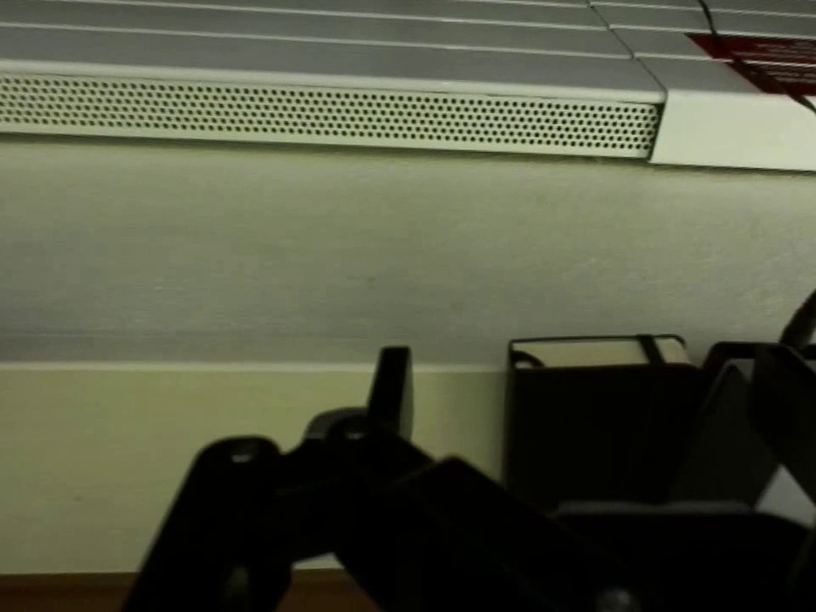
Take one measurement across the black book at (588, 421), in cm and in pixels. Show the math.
Real size: about 7.5 cm
Edges: (504, 424), (692, 418)
Apparent size = sqrt((692 - 504)^2 + (424 - 418)^2) = 188 px
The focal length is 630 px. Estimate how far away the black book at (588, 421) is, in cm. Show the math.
Distance = focal length * real size / apparent size = 630 * 7.5 / 188 = 25.1 cm
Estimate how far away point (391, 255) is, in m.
0.30
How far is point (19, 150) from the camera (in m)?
0.36
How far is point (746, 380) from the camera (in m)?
0.21
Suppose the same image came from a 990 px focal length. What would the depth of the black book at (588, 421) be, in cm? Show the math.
Distance = focal length * real size / apparent size = 990 * 7.5 / 188 = 39.5 cm
